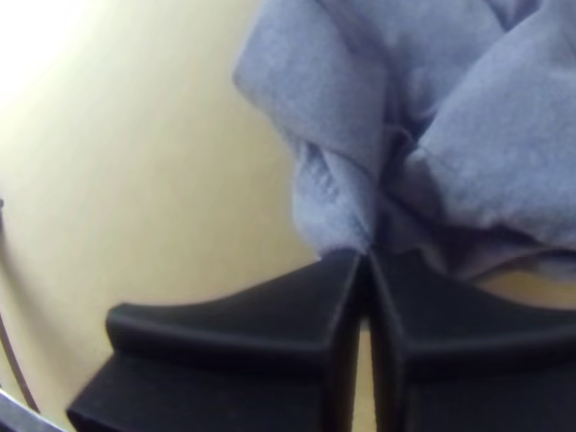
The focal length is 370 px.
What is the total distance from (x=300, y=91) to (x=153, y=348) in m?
0.106

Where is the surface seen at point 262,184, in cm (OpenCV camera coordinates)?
(-1.2, -1.5, 17.7)

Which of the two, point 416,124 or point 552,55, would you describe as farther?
point 416,124

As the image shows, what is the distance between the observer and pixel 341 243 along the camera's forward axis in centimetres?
11.2

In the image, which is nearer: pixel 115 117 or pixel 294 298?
pixel 294 298

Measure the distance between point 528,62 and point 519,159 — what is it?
34 millimetres

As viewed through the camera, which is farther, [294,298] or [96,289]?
[96,289]

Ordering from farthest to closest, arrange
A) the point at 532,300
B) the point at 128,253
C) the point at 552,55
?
the point at 128,253 → the point at 532,300 → the point at 552,55

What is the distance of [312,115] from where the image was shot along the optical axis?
12.5 cm

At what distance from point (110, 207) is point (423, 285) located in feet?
0.607

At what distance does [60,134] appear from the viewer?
8.21 inches

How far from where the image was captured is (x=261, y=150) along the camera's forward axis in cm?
17.8

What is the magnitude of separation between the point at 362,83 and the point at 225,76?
84 mm

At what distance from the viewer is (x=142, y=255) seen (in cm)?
19.2

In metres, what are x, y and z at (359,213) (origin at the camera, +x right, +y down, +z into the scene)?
(0.022, -0.001, 0.111)

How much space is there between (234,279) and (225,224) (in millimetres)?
28

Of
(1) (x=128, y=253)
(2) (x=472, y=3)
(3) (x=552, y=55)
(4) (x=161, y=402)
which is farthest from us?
(1) (x=128, y=253)

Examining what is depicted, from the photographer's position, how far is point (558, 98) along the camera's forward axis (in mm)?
88

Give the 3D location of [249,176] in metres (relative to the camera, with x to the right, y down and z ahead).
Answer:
(-0.019, -0.019, 0.179)

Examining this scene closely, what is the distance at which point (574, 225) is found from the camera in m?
0.086

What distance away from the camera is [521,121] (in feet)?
0.315

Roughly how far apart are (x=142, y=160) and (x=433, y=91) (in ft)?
0.503

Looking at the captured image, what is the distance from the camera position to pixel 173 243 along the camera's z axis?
0.616 ft
